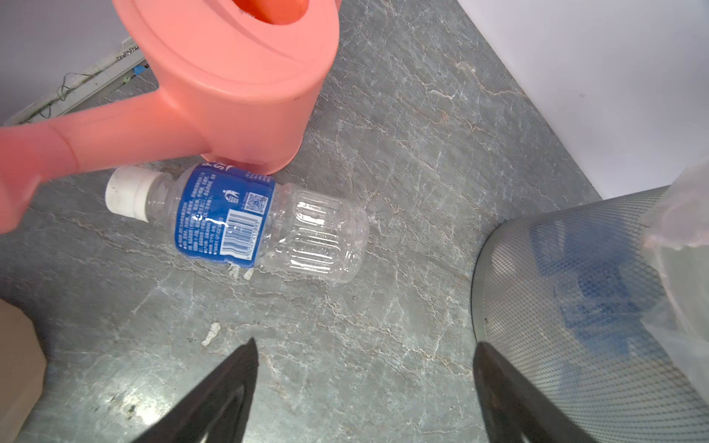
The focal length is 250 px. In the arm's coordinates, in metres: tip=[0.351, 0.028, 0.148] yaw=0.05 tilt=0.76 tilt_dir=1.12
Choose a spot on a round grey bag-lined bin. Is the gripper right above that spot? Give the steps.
Round grey bag-lined bin: pixel (567, 287)
Spot straight below the gripper: (294, 307)
Offset right in the picture ≈ 0.200 m
Offset up in the picture ≈ 0.016 m
Picture right, in the arm's axes = (cos(yaw), sin(yaw)) = (cos(0.05), sin(0.05)) = (0.999, 0.050)
Picture up, in the arm's axes = (-sin(yaw), cos(yaw)) = (-0.050, 0.999)
Move = offset right · picture right + offset up · picture up = 0.200 · (0.999, 0.050) + 0.016 · (-0.050, 0.999) = (0.199, 0.026) m
Target = tip + move = (0.351, 0.028) + (0.199, 0.026) = (0.550, 0.054) m
Distance to move = √(0.199² + 0.026²) = 0.201 m
Lined up (within 0.02 m)? 0.201 ≥ 0.02, so no
